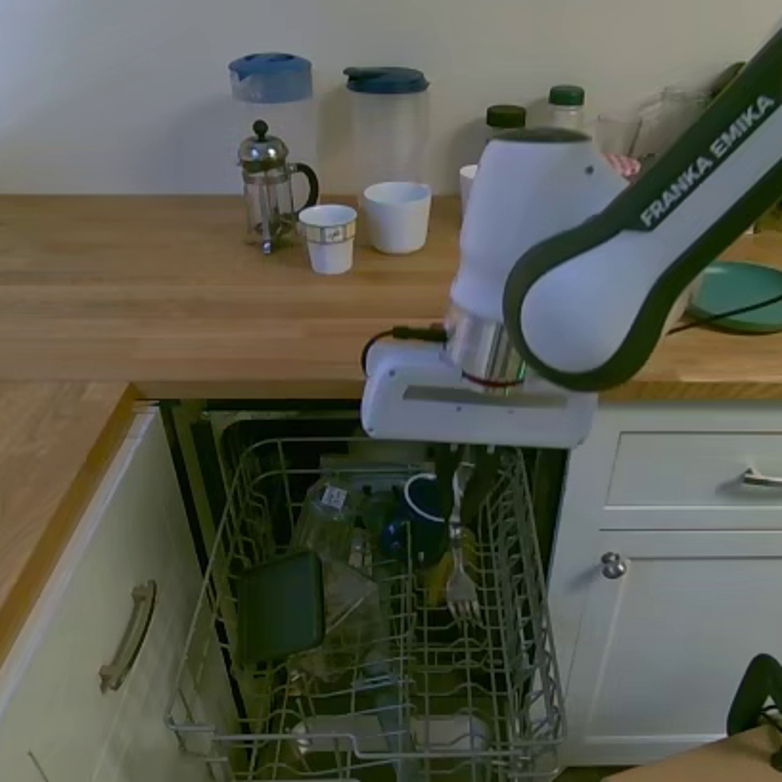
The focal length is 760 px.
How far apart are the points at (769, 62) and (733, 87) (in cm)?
1.9
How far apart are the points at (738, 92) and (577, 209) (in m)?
0.152
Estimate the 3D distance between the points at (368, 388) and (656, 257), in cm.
27.4
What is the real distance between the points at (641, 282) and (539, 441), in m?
0.250
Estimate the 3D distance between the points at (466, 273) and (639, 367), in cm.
17.1
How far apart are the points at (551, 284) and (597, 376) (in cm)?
6.1
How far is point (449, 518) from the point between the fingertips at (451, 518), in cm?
1.5
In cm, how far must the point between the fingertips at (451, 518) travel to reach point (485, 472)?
6.8
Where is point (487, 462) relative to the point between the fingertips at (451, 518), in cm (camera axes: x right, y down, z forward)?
3.0, -5.3, -4.8
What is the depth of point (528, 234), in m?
0.530
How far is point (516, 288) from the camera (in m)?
0.470
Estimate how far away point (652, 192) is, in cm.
41.2
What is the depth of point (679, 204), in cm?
40.7
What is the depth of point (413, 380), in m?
0.615
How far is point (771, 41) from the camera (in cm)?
37.9
